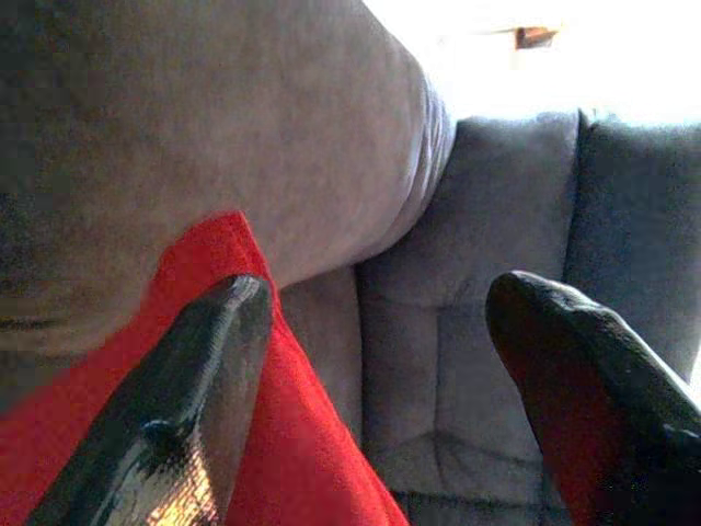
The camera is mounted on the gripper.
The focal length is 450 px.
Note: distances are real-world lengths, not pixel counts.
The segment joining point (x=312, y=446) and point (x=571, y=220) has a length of 24.9 in.
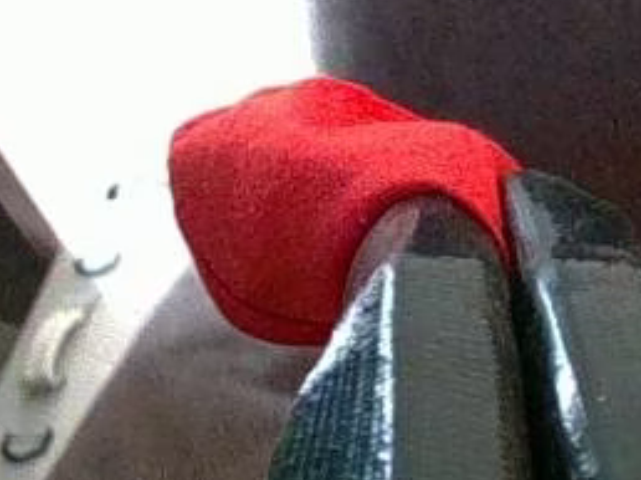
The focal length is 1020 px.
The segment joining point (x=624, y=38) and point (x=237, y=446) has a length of 9.0 in.
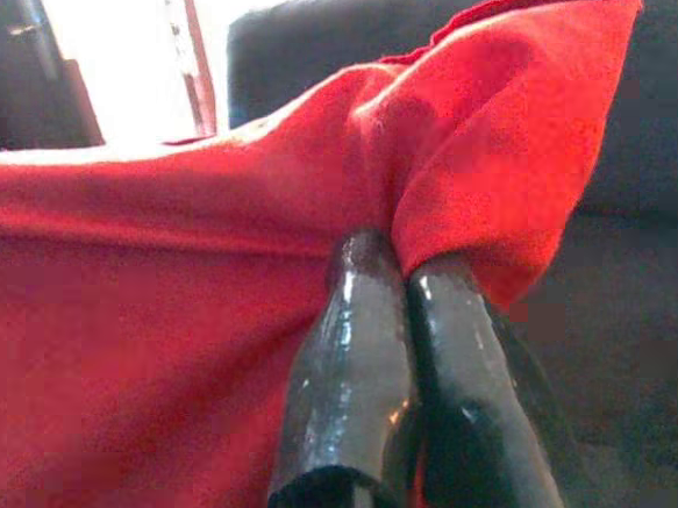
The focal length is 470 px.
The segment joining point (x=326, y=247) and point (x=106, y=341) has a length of 2.0 in.
